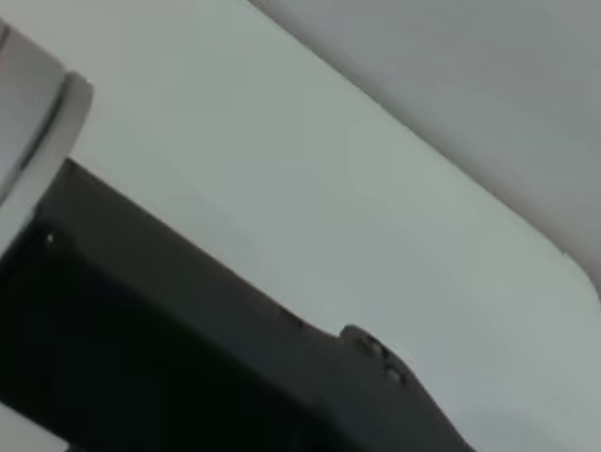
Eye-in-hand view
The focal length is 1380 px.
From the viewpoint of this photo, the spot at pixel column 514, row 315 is 19 inches away.
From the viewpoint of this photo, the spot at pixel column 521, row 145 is 21 inches away.
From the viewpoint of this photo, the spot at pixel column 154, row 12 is 25 inches away.
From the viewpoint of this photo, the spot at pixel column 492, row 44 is 20 inches away.
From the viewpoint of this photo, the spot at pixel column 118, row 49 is 24 inches away.
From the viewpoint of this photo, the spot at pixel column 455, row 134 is 22 inches away.
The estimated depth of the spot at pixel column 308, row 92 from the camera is 24 inches.
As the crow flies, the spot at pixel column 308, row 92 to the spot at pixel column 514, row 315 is 6 inches.
